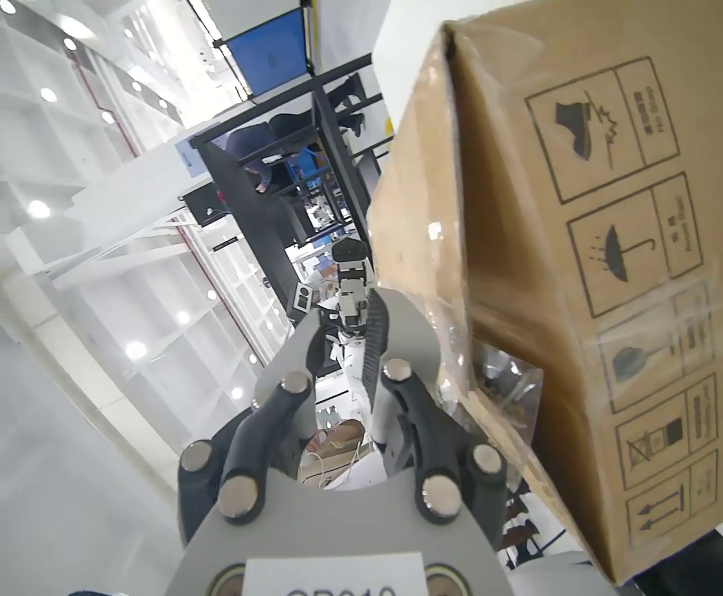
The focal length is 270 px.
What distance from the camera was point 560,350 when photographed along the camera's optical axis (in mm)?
94

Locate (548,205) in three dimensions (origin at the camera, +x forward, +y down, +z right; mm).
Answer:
(80, -26, 57)

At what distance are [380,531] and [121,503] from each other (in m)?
4.298

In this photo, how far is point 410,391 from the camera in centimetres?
8.4

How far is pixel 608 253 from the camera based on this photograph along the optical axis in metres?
0.082

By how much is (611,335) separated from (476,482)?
67mm

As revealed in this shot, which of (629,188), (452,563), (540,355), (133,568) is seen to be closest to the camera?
(452,563)

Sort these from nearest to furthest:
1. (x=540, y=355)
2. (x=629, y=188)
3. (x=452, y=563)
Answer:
(x=452, y=563), (x=629, y=188), (x=540, y=355)

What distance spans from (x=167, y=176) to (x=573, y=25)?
392.2 cm

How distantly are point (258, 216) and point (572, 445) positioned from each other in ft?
2.957

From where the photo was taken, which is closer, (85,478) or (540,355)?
(540,355)

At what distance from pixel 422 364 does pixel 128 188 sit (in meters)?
4.142

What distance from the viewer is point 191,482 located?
62 millimetres

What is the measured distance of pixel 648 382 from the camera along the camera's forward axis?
89 mm

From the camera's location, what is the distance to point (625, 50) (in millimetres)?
72

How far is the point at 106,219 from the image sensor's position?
10.138 feet

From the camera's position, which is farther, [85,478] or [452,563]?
[85,478]

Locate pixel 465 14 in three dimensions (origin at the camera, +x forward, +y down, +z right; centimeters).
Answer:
(26.1, -28.8, 11.2)

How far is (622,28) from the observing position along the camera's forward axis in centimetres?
7.1

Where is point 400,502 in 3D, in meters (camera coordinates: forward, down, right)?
(0.060, 0.047, 0.010)

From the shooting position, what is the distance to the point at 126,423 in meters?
3.002

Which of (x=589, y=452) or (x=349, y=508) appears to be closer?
(x=349, y=508)

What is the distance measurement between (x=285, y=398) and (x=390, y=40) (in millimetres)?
603
